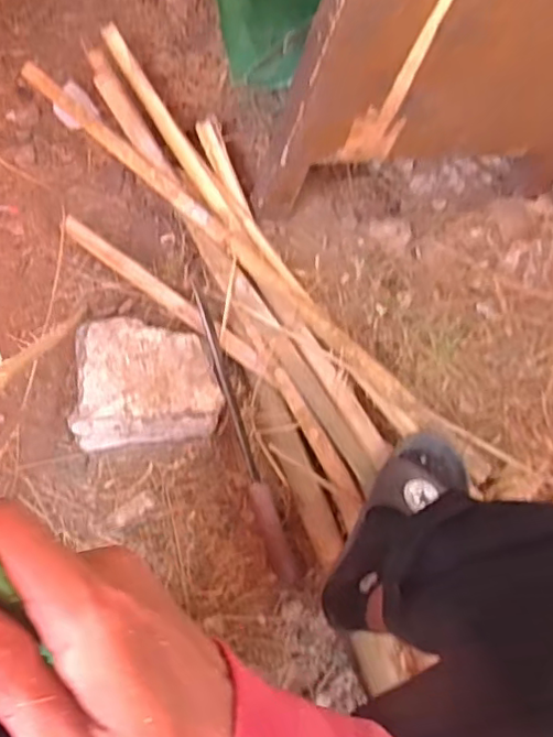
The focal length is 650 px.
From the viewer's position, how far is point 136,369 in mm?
857

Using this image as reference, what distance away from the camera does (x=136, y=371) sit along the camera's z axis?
855mm

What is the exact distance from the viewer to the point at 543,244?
1.205 m

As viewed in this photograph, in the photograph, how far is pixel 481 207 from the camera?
1.236 metres

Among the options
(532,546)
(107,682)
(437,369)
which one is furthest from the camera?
(437,369)

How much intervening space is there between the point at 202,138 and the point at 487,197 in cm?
51.7

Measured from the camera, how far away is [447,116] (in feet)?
3.238

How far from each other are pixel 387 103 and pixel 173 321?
1.355 ft

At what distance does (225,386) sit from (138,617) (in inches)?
27.74

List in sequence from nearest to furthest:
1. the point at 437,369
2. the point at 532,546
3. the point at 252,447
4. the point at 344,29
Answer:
the point at 532,546 → the point at 344,29 → the point at 252,447 → the point at 437,369

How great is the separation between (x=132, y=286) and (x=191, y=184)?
191 millimetres

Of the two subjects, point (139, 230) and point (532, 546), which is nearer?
point (532, 546)

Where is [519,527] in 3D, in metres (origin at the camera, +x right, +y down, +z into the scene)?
(0.183, 0.128, 0.566)

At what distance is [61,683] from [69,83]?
47.48 inches

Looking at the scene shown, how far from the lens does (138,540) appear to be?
83.7 cm

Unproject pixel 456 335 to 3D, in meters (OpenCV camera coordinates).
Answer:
(0.250, -0.047, 1.043)

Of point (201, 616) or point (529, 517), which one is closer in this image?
point (529, 517)

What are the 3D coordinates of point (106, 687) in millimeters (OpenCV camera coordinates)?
(-48, 89, 172)

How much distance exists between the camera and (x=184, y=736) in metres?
0.183

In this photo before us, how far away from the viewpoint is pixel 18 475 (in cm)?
84.1

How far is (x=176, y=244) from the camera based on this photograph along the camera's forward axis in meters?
1.041

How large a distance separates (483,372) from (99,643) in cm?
95.2

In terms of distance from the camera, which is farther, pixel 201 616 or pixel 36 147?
pixel 36 147
